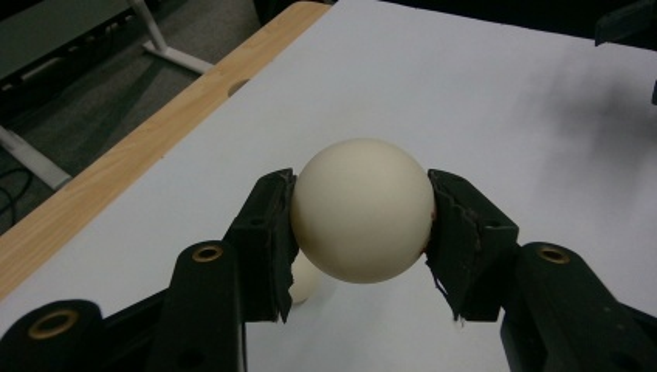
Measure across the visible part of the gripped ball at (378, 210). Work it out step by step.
Actual size ≈ 3.9 cm
Opposite edges: (292, 210), (434, 210)
Size in the image = 434 − 292 = 142 px
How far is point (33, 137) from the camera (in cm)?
138.4
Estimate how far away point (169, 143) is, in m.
0.410
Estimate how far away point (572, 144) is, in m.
0.325
